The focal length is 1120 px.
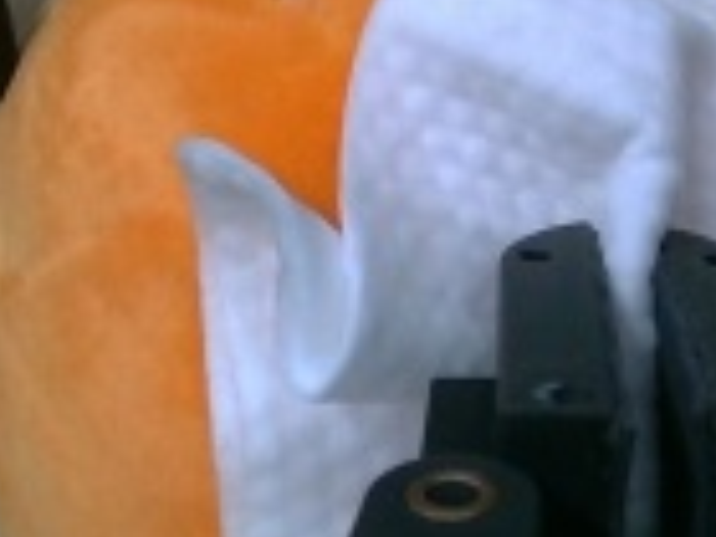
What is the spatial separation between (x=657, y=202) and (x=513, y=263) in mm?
19

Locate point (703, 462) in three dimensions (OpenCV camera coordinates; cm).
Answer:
(2.3, 1.3, 7.2)

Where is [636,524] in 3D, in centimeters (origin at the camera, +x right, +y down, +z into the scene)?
(2.2, 2.0, 8.6)

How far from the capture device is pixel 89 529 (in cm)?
11.1

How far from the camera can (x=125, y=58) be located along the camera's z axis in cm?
12.8

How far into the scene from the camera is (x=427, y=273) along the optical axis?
107 mm

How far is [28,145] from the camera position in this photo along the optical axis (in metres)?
0.13

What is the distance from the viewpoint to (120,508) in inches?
4.24

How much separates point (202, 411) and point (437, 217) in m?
0.03

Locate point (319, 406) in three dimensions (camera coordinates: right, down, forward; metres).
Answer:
(-0.003, 0.012, 0.101)

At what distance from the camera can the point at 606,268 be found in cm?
9.5

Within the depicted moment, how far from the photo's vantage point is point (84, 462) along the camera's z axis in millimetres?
111

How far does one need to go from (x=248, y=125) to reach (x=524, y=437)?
5.8 cm

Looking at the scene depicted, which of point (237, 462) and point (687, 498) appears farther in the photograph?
point (237, 462)

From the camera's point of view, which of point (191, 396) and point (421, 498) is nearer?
point (421, 498)

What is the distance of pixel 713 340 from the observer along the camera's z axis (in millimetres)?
79

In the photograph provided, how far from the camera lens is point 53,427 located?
0.12 meters

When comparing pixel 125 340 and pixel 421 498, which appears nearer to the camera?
pixel 421 498

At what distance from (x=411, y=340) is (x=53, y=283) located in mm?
41

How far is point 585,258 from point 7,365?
6.7 cm
